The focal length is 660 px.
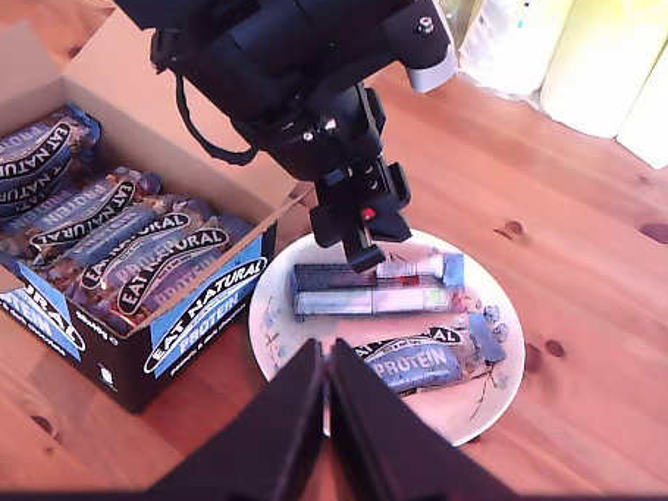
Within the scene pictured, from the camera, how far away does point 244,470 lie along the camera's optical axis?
84 mm

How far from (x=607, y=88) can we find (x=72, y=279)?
0.55 m

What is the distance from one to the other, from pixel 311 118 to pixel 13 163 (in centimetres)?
28.5

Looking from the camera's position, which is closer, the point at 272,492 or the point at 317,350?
the point at 272,492

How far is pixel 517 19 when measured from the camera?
0.67 metres

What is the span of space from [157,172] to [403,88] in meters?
0.33

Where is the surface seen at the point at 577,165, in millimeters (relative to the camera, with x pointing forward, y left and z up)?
(683, -248, 87)

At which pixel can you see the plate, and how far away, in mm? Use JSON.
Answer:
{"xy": [514, 350], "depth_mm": 475}

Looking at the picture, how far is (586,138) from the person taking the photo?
0.72 metres

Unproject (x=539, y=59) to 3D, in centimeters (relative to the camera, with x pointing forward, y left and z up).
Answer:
(71.5, -22.1, 20.6)

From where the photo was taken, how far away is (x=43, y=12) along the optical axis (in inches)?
29.85

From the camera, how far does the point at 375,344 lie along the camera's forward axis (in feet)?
1.54

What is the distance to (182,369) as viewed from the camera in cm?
45.8

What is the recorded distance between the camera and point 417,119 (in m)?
0.70

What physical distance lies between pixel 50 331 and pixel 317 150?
0.759ft

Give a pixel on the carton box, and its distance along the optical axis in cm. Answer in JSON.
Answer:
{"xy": [181, 321], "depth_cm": 41.8}

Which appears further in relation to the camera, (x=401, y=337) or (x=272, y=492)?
(x=401, y=337)

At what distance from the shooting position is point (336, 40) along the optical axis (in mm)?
286

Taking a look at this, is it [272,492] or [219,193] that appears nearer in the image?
[272,492]
